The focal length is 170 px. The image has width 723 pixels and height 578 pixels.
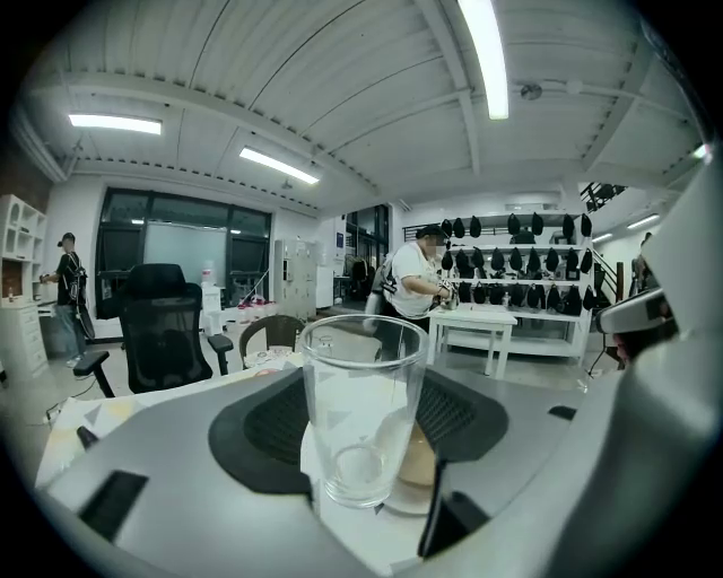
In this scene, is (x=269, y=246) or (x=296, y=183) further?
(x=269, y=246)

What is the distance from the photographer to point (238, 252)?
3213mm

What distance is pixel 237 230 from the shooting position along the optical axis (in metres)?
3.140

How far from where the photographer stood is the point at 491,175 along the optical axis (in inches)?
82.66

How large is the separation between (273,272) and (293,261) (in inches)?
20.83

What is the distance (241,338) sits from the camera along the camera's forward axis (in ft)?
3.744

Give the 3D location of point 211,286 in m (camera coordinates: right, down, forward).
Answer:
(-2.531, 0.013, 2.390)

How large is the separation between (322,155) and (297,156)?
1.412ft

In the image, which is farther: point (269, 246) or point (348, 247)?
point (348, 247)

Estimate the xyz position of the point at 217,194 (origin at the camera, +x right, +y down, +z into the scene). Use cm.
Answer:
(-274.6, -176.0, 249.8)

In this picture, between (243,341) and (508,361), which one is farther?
(508,361)

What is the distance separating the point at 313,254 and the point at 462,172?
346.9 centimetres

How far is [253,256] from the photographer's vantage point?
3495 mm

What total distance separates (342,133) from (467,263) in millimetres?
2331

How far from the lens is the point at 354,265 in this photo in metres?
5.843

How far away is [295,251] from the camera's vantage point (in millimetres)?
3499

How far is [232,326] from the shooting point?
2697mm
